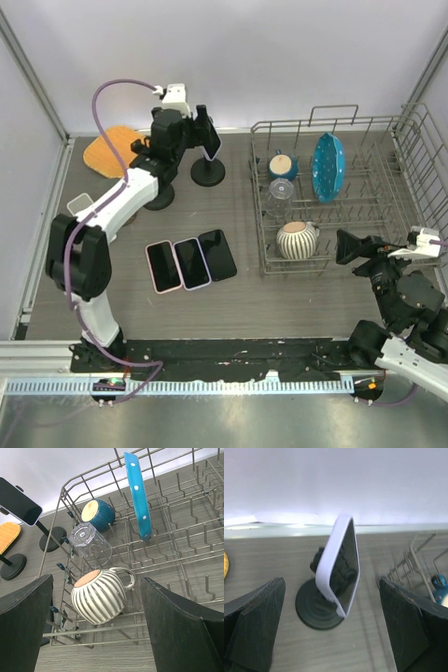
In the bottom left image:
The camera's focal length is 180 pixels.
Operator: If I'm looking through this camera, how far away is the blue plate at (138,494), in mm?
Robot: 329
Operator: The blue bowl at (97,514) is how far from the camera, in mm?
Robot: 452
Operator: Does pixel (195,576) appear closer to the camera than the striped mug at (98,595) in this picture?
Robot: nope
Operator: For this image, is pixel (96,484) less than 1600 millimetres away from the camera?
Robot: yep
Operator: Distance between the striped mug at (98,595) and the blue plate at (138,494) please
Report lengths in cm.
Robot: 19.0
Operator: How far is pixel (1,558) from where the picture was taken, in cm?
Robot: 60.6
